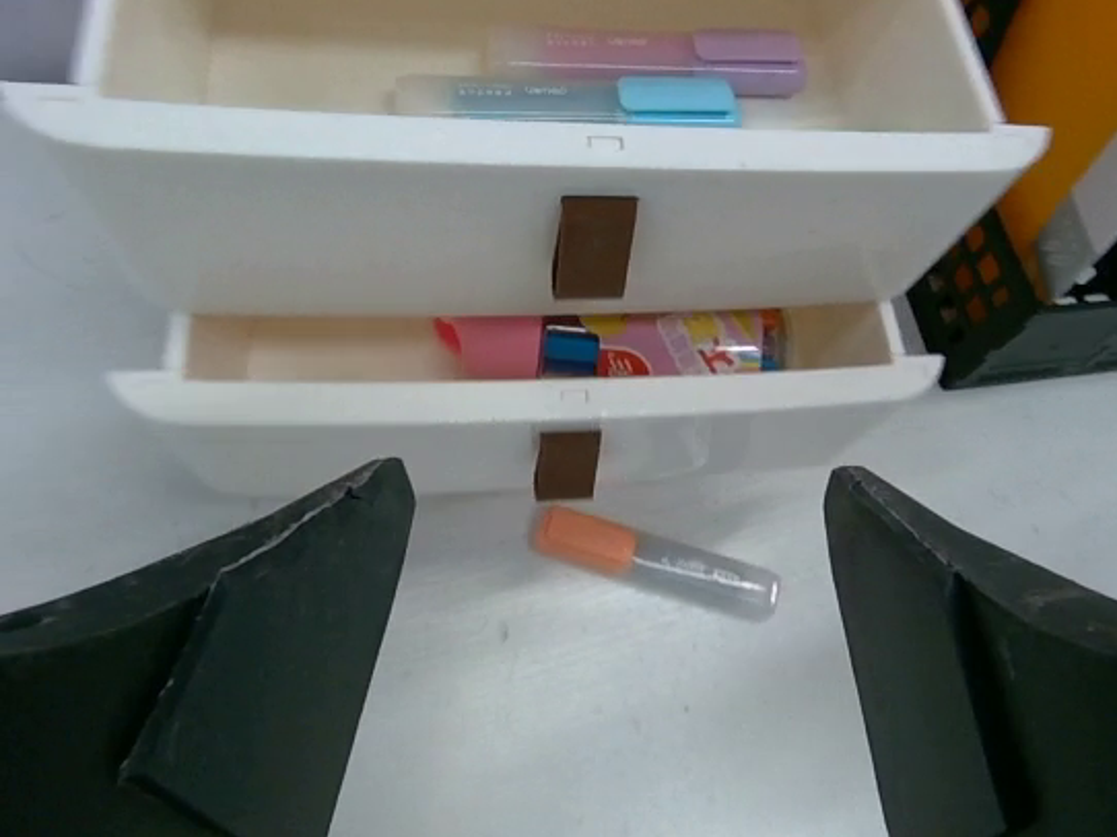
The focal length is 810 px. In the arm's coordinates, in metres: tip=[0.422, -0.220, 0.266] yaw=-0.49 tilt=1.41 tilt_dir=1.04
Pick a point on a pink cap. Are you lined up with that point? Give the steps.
Pink cap: pixel (491, 347)
Where the gripper would land, going straight down: (517, 694)
Offset right in the picture ≈ -0.026 m
Offset up in the picture ≈ 0.098 m
Picture right, in the arm's axes = (cos(yaw), sin(yaw)) = (cos(-0.49), sin(-0.49)) = (0.882, -0.471)
Picture up, in the arm's axes = (-sin(yaw), cos(yaw)) = (0.471, 0.882)
Move = offset right * picture right + offset up * picture up = -0.026 * (0.882, -0.471) + 0.098 * (0.471, 0.882) = (0.023, 0.099) m
Target = tip + move = (0.422, -0.220) + (0.023, 0.099) = (0.445, -0.121) m
Distance to move = sqrt(0.023^2 + 0.099^2) = 0.102 m
Lined up (within 0.02 m)? 0.102 >= 0.02, so no
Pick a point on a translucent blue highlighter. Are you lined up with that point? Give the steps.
Translucent blue highlighter: pixel (629, 99)
Where the gripper would land, going straight down: (517, 694)
Offset right in the picture ≈ 0.011 m
Offset up in the picture ≈ 0.164 m
Picture right, in the arm's axes = (cos(yaw), sin(yaw)) = (cos(-0.49), sin(-0.49)) = (0.882, -0.471)
Picture up, in the arm's axes = (-sin(yaw), cos(yaw)) = (0.471, 0.882)
Move = offset right * picture right + offset up * picture up = 0.011 * (0.882, -0.471) + 0.164 * (0.471, 0.882) = (0.087, 0.139) m
Target = tip + move = (0.422, -0.220) + (0.087, 0.139) = (0.509, -0.081) m
Distance to move = sqrt(0.087^2 + 0.139^2) = 0.164 m
Lined up (within 0.02 m)? 0.164 >= 0.02, so no
